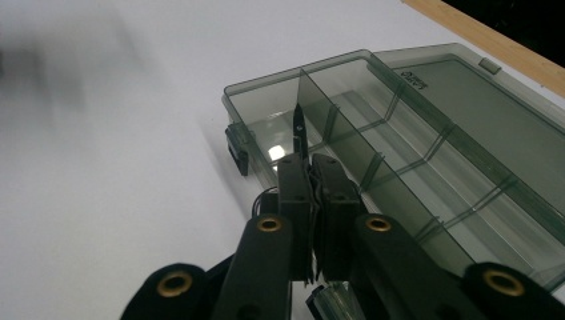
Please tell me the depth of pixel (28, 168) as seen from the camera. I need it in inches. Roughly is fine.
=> 8
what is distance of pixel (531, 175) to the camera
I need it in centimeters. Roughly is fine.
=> 22
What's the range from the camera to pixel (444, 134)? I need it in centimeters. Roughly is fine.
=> 21
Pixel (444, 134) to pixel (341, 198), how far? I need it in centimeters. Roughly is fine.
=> 16
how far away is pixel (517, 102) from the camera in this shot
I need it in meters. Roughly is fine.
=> 0.27
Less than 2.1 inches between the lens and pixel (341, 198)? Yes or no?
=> No
